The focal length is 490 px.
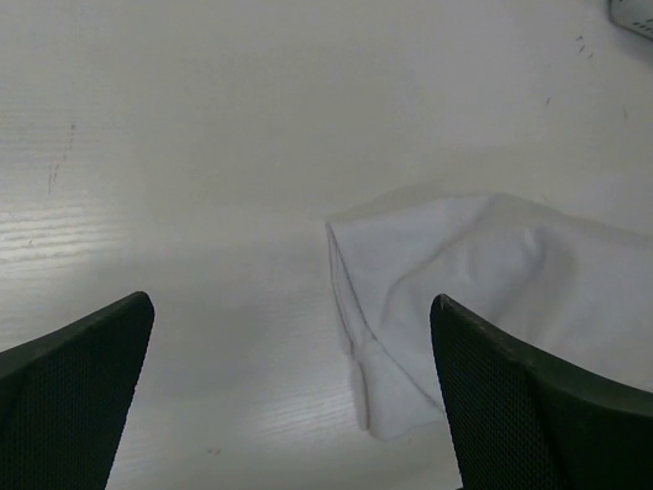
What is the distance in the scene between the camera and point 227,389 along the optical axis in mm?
329

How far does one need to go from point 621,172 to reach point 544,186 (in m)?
0.12

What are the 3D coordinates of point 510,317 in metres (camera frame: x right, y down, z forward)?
(0.166, 0.066, 0.443)

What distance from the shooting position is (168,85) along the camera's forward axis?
32.0 centimetres

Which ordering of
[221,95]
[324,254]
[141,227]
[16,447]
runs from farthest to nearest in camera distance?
[324,254]
[221,95]
[141,227]
[16,447]

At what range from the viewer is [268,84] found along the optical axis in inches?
13.84

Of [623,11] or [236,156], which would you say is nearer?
[236,156]

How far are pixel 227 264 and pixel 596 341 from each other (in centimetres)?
37.7

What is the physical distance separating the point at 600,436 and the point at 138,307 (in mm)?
116

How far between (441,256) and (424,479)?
0.606 ft

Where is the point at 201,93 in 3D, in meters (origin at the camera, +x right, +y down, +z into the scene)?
(-0.086, -0.104, 0.329)

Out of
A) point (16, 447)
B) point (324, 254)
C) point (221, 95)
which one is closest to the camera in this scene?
point (16, 447)

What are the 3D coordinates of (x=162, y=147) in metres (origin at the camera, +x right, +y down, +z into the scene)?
(-0.109, -0.065, 0.317)

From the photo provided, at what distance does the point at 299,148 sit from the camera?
36.0cm

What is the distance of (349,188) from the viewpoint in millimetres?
378

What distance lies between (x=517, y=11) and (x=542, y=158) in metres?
0.14

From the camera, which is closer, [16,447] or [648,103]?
[16,447]

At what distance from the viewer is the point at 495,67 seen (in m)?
0.45

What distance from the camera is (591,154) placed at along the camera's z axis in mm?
508

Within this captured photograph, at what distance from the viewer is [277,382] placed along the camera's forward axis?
1.133 ft

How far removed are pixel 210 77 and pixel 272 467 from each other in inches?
10.93

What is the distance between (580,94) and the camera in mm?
505

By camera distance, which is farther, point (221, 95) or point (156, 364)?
point (221, 95)
